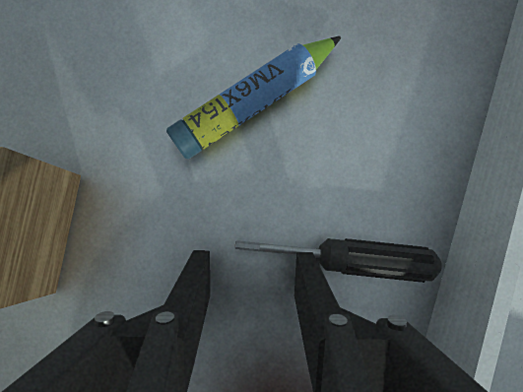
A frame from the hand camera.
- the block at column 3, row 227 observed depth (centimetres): 10.6
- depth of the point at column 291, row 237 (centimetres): 14.9
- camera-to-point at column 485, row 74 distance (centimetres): 16.1
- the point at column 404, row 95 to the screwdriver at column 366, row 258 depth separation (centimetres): 2.3
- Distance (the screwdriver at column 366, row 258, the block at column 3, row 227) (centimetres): 12.4
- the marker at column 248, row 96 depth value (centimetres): 14.1
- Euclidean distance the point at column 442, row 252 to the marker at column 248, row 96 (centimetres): 10.5
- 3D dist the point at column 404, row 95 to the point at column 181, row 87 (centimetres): 10.1
